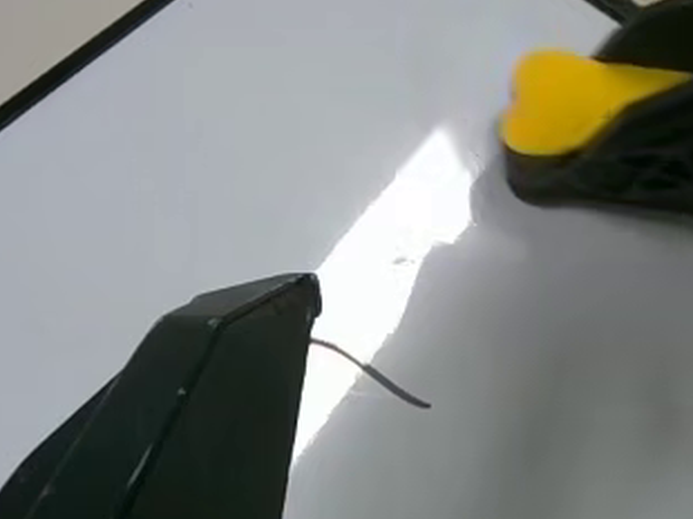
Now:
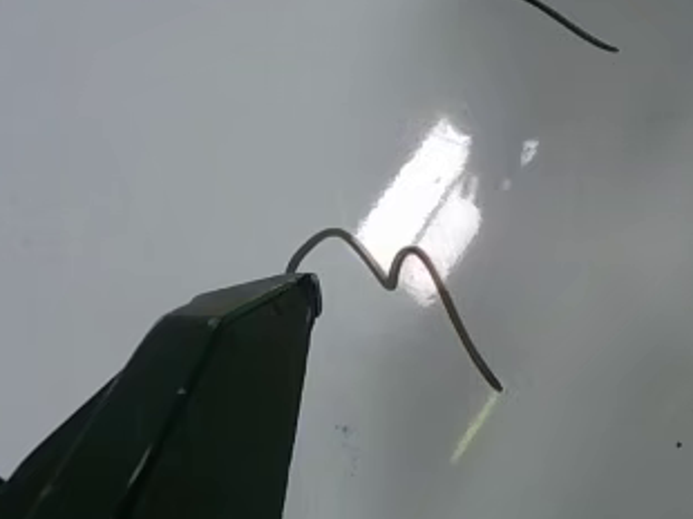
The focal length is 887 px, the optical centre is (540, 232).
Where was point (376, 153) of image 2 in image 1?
hidden
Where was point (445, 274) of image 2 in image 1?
hidden
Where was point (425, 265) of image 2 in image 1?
hidden
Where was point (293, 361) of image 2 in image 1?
on the gripper
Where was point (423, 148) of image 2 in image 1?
hidden
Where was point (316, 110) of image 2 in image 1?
hidden
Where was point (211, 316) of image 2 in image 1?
on the gripper
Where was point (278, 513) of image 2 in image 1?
on the gripper
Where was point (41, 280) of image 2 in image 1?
out of view
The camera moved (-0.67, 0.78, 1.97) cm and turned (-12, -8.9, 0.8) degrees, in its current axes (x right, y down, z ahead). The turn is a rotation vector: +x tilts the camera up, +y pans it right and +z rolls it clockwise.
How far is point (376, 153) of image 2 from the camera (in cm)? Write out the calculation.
Same point in image 1: hidden, so can't triangulate
Depth ≈ 18.9 cm
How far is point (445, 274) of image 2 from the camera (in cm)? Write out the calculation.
Same point in image 1: hidden, so can't triangulate
Depth ≈ 18.3 cm
